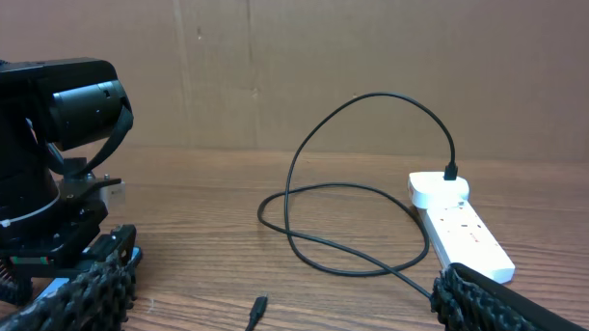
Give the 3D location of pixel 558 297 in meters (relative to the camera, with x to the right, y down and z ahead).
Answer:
(0.255, 0.127, 0.302)

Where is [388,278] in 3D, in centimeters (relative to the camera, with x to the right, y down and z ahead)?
(9.9, 11.8, 32.9)

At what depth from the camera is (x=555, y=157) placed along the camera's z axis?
569mm

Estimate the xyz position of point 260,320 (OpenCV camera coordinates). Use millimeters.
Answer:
(-31, 143, 288)

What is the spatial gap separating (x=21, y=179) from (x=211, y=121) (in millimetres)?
429

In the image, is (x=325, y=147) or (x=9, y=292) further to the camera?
(x=325, y=147)

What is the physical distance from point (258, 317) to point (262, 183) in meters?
0.26

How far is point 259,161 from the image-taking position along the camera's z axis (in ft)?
1.97

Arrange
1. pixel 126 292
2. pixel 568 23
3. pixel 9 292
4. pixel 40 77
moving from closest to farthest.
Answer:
pixel 126 292 < pixel 40 77 < pixel 9 292 < pixel 568 23

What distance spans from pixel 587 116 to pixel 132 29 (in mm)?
831

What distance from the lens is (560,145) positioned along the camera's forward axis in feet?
1.83

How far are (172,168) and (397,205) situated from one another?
15.88 inches

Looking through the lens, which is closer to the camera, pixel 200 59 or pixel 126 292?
pixel 126 292

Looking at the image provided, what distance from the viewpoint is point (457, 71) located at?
0.54 meters

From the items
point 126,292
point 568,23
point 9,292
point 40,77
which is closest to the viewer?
point 126,292

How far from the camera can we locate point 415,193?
0.40 meters

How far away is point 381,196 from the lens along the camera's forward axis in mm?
476

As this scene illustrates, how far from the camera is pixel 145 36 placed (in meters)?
0.59

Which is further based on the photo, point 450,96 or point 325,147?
point 325,147

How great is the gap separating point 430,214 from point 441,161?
23.3 cm

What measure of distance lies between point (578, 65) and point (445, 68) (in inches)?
7.95

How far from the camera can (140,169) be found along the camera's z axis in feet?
1.91

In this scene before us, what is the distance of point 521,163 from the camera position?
56.1 centimetres
